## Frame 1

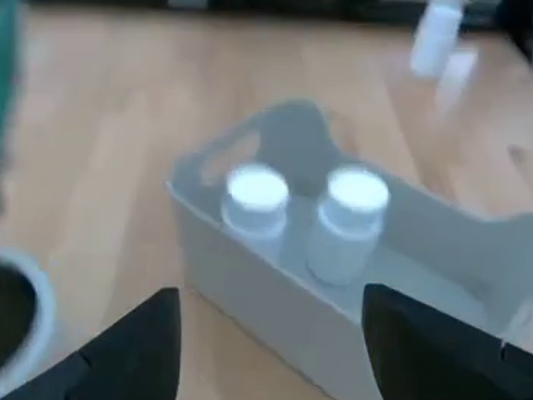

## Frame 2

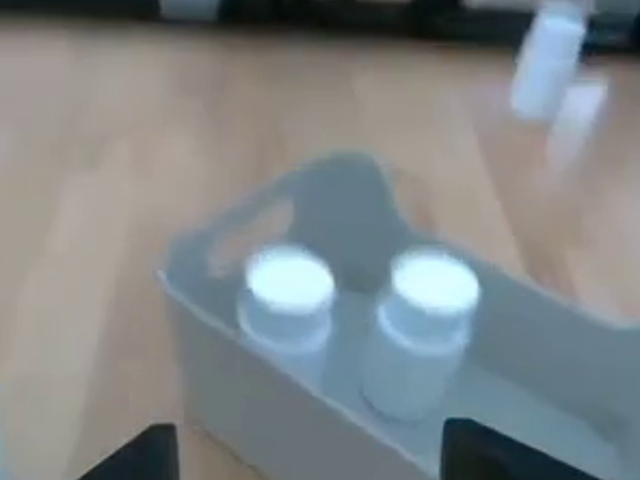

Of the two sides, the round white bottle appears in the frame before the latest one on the right.
